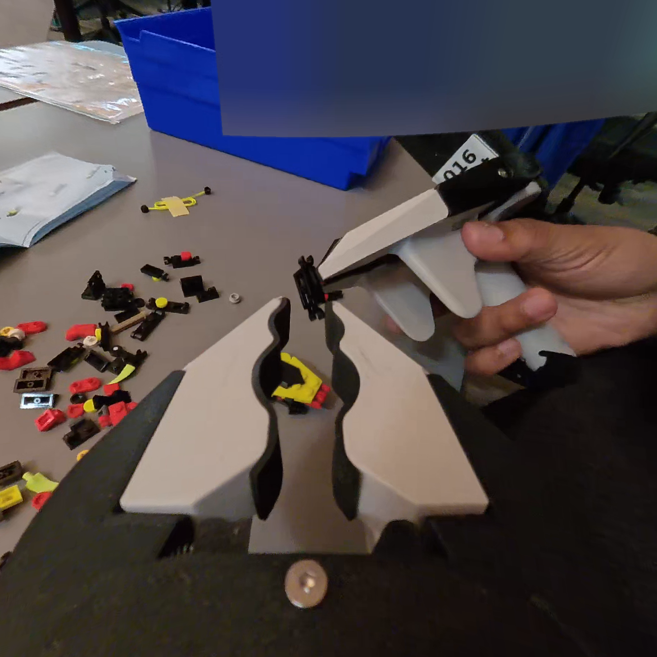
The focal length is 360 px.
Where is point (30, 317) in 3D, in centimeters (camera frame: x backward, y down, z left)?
(-23.5, -0.7, 20.1)

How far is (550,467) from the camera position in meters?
0.177

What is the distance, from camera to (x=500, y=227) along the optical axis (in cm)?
17.9

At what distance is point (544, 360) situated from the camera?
21.8 centimetres

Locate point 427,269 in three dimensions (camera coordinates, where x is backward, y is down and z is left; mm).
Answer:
(-163, -26, -43)

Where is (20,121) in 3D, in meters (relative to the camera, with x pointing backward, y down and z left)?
(-0.411, -0.240, 0.360)

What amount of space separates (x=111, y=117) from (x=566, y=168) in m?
1.476

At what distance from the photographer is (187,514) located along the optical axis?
6.1cm

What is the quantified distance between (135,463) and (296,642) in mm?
44

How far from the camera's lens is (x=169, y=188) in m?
0.368

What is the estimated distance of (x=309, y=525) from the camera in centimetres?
18.2

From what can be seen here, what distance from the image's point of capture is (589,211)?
7.314ft

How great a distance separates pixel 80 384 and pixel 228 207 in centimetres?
22.5

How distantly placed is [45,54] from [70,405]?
0.667 m

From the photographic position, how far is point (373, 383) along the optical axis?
0.092 m

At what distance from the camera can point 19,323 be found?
0.755ft
